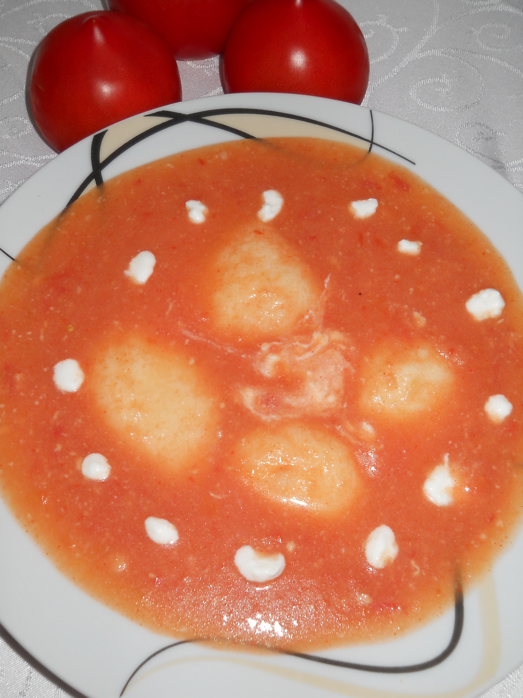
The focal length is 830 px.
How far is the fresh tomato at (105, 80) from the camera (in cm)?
32.6
